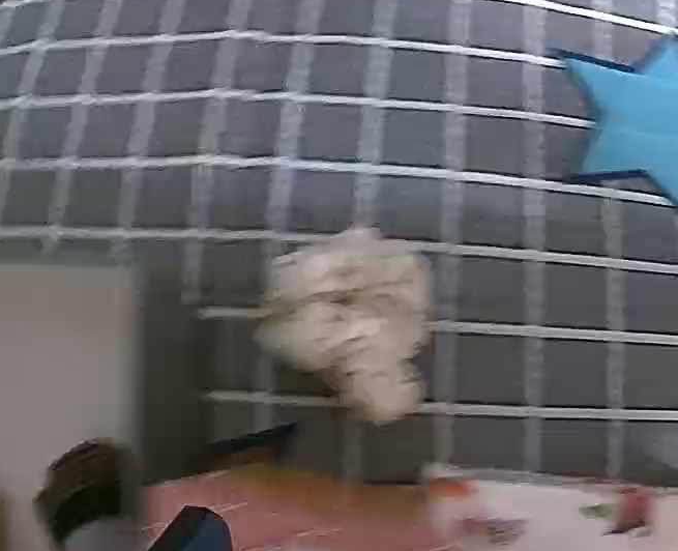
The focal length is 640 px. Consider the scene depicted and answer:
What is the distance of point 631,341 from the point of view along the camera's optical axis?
0.290 m

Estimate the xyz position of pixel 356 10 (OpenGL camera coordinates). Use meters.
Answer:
(0.004, 0.150, -0.341)

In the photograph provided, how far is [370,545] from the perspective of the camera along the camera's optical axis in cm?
13.8

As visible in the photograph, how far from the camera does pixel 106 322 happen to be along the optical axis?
0.984ft

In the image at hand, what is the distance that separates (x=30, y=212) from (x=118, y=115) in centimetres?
7.1

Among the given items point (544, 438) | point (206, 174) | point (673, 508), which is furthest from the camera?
point (206, 174)

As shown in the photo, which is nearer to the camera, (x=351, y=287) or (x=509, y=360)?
(x=351, y=287)

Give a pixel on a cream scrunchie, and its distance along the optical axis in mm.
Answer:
(352,330), 253 mm

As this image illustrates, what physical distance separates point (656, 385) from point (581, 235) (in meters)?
0.086

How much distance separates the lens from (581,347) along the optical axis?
290mm

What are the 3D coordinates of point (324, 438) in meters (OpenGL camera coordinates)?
(-0.008, -0.074, -0.288)

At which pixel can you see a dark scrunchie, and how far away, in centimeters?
[83,501], 24.0 centimeters

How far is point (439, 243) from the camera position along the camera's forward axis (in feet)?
1.005

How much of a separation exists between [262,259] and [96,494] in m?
0.134

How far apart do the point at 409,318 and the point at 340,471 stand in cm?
7.8

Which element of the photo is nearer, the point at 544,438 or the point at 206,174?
the point at 544,438

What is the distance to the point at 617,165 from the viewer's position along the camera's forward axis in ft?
1.026

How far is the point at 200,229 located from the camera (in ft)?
1.031

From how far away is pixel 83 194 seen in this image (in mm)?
323
